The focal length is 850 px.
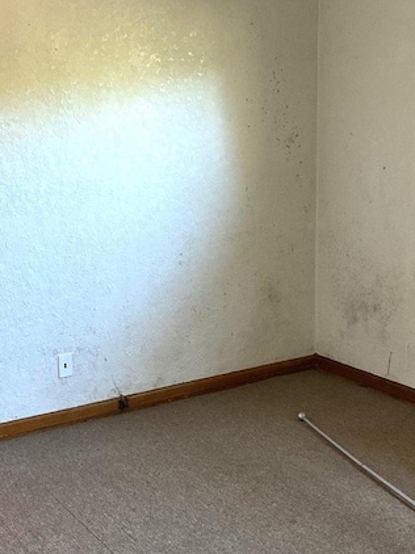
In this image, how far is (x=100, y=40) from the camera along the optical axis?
3.88m

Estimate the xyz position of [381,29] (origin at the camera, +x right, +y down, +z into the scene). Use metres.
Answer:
(0.87, -1.24, 4.20)

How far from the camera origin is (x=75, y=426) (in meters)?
4.06

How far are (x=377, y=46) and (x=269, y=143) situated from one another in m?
0.74

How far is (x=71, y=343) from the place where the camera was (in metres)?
4.05

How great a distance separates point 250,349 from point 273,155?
106 cm

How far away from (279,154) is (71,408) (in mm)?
1727

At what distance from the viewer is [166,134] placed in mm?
4151

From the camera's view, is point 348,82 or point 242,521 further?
point 348,82

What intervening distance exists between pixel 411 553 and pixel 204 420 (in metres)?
1.44

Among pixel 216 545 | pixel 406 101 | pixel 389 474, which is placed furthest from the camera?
pixel 406 101

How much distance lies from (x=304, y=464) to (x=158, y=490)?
0.65 m

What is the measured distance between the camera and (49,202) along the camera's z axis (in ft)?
12.7

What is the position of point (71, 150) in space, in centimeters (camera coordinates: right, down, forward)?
(-63, -58, 389)

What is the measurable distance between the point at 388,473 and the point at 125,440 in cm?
118

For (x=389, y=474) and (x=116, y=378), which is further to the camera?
(x=116, y=378)

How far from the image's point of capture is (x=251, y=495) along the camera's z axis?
331 centimetres

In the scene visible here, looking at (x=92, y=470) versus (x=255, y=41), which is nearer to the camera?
(x=92, y=470)

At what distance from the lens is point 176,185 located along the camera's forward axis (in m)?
4.24

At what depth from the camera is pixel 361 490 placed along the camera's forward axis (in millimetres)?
3345

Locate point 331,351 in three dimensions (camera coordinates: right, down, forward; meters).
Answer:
(0.70, 0.42, 4.80)

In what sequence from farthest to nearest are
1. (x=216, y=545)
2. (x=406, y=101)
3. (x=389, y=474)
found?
(x=406, y=101) → (x=389, y=474) → (x=216, y=545)

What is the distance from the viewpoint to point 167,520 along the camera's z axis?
3.12 m
